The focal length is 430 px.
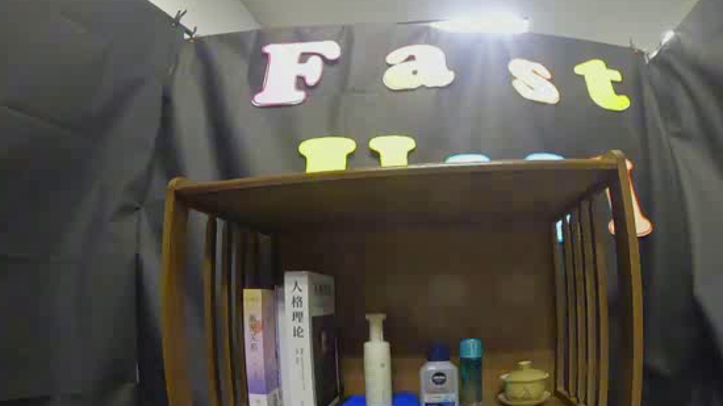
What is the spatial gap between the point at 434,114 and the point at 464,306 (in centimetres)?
84.4

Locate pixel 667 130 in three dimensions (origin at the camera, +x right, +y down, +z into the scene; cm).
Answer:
(114.1, -36.7, 132.9)

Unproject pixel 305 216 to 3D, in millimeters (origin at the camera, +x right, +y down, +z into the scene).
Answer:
(-91, 23, 692)

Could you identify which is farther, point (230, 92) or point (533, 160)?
point (230, 92)

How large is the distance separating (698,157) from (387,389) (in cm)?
132.5

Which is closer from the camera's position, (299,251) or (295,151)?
(299,251)

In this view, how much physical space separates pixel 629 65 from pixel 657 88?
0.20m

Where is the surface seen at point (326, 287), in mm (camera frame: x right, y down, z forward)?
(-61, 161, 713)

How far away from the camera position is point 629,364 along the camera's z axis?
367 mm

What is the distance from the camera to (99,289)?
0.93 m

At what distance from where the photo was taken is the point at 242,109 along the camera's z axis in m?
1.40

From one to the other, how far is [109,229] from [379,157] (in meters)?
0.82

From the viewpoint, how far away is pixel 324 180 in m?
0.51

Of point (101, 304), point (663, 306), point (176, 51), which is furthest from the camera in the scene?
point (176, 51)

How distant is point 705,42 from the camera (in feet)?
3.73

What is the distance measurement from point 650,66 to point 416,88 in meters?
1.08

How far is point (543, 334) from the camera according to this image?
0.71 metres

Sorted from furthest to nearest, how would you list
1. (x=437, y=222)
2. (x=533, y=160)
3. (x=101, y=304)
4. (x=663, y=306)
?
(x=663, y=306) → (x=101, y=304) → (x=437, y=222) → (x=533, y=160)

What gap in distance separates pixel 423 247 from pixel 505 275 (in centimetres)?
16.5

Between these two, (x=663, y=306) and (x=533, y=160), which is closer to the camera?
(x=533, y=160)

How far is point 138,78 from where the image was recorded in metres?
1.30

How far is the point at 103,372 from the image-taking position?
0.84 m

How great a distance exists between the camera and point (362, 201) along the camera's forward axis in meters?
0.60
